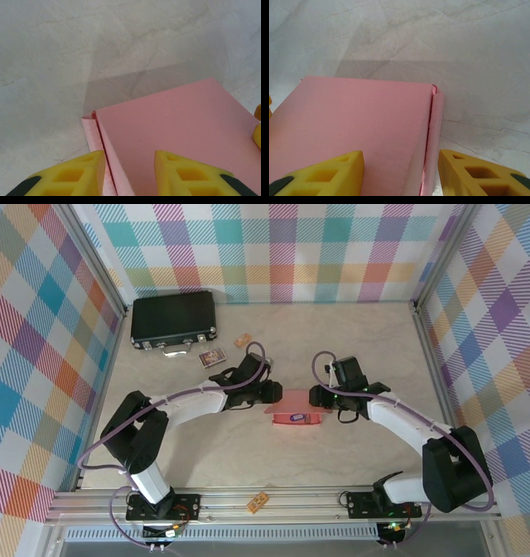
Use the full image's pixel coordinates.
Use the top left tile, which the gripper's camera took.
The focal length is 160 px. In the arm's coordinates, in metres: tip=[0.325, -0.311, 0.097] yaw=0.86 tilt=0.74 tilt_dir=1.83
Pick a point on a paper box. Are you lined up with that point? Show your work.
Paper box: at (175, 122)
Where the gripper would land if lowered vertically: (121, 155)
Offset right in the picture ≈ 0.050 m
Offset up in the picture ≈ 0.020 m
Picture right, in the arm's axes = (cos(yaw), sin(yaw)) = (cos(0.86), sin(0.86)) = (0.652, 0.758)
Picture up, in the arm's axes = (-sin(yaw), cos(yaw)) = (-0.758, 0.652)
Move = offset right × picture right + offset up × picture up = 0.050 × (0.652, 0.758) + 0.020 × (-0.758, 0.652) = (0.017, 0.051) m
Goal = tip + move = (0.325, -0.311) + (0.017, 0.051) = (0.342, -0.260) m
Distance to move = √(0.017² + 0.051²) = 0.054 m
Lined up (within 0.02 m)? 0.054 ≥ 0.02, so no
